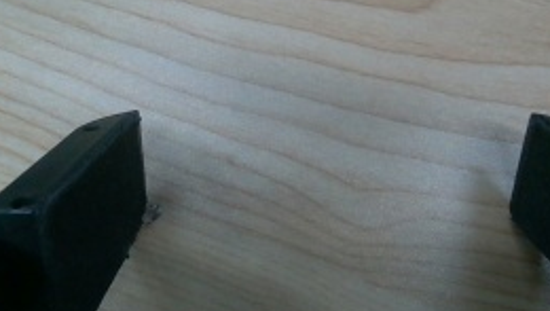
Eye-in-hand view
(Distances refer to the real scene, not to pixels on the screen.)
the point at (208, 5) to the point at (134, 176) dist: 6.1 cm
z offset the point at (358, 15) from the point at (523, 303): 2.9 cm
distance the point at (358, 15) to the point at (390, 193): 5.0 cm
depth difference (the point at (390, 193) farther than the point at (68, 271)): 3.9 cm
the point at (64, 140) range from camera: 7.4 cm
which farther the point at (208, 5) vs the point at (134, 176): the point at (208, 5)
